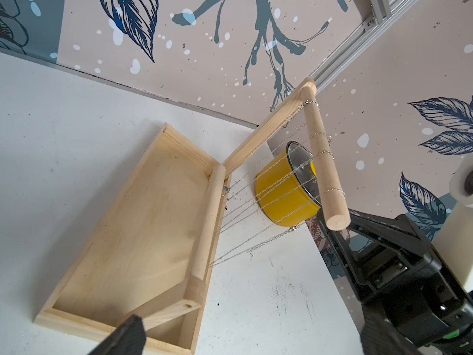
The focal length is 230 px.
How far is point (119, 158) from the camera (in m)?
0.342
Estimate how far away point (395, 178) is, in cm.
55.6
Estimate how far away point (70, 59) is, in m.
0.372
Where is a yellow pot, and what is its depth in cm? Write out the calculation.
Location: (281, 197)
Edge pixels: (279, 154), (293, 225)
Apparent size = sqrt((293 - 279)^2 + (225 - 154)^2) = 72 px
True size: about 16.0 cm
Depth = focal length * true size / apparent size = 230 * 16.0 / 72 = 51.1 cm
